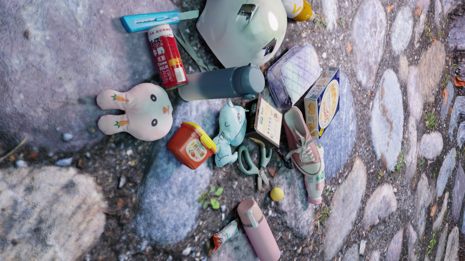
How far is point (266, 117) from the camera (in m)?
0.899
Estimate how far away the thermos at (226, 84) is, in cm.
71.5
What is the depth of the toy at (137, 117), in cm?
68.1
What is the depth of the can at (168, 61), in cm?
71.4
